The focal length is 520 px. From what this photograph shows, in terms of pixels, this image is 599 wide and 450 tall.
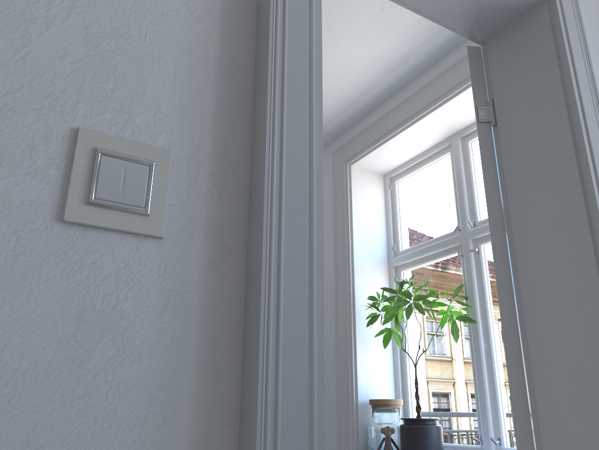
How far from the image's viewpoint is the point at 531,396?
1.25 m

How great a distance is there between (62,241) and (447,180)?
2.95 meters

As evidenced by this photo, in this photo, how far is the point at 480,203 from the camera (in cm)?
302

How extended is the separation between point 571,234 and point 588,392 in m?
0.36

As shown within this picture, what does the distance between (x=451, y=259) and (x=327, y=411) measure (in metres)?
1.25

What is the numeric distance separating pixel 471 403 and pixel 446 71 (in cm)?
184

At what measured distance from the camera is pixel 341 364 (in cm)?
329

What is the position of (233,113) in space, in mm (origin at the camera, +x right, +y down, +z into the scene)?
(-101, -177, 798)

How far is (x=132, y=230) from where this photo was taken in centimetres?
66

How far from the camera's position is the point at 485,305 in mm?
2830

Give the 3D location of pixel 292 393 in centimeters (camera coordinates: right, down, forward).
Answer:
(-1, 21, 66)

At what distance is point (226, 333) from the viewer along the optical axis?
689 mm

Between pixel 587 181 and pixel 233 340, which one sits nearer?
pixel 233 340

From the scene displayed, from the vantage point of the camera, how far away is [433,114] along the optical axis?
302cm

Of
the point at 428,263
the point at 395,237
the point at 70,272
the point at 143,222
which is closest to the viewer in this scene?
the point at 70,272

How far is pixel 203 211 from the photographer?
2.37 feet

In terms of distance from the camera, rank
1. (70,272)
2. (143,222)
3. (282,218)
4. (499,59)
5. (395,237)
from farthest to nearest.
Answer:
(395,237), (499,59), (282,218), (143,222), (70,272)

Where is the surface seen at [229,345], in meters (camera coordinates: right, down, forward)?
(-0.09, 0.15, 0.69)

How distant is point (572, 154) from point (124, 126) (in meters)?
1.06

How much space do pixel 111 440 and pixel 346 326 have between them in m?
2.80

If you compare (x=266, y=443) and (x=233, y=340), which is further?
(x=233, y=340)

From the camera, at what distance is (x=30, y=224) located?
1.98 ft

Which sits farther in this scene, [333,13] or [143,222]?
[333,13]
